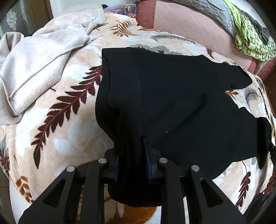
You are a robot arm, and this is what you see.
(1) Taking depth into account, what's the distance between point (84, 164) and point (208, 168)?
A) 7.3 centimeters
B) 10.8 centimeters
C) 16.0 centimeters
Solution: C)
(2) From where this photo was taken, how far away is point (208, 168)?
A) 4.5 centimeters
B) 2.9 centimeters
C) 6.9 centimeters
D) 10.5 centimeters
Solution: D)
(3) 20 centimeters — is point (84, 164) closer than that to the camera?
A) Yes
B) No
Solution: A)
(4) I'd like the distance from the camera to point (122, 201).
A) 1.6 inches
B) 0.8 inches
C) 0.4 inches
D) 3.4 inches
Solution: D)
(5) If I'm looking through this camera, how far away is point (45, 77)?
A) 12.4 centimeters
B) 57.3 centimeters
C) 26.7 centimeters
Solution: A)
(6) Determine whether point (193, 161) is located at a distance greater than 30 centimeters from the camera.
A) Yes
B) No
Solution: B)
